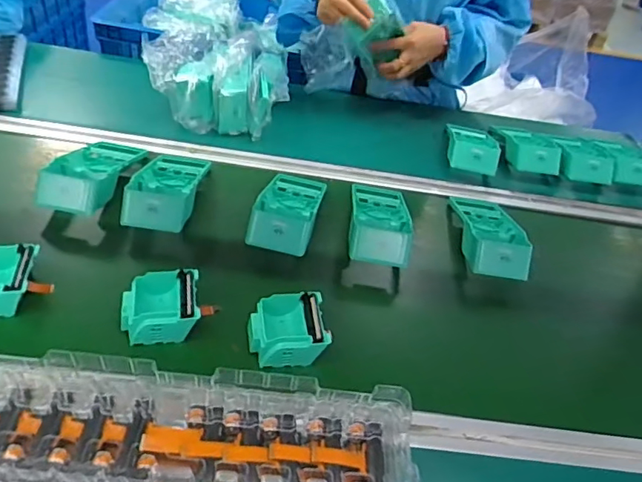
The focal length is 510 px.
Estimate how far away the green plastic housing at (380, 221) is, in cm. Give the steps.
Edges: (380, 187), (380, 264)
Actual span ≈ 11.2 cm
Span in the image = 264 − 187 = 77 px
Depth = focal length × actual span ÷ span in the image = 510 × 11.2 ÷ 77 = 74.2 cm
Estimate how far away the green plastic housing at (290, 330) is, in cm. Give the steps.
Edges: (247, 334), (331, 334)
Actual span ≈ 9.3 cm
Span in the image = 331 − 247 = 84 px
Depth = focal length × actual span ÷ span in the image = 510 × 9.3 ÷ 84 = 56.5 cm
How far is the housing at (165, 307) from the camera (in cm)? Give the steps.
Edges: (120, 311), (200, 311)
Actual span ≈ 8.9 cm
Span in the image = 200 − 120 = 80 px
Depth = focal length × actual span ÷ span in the image = 510 × 8.9 ÷ 80 = 56.7 cm
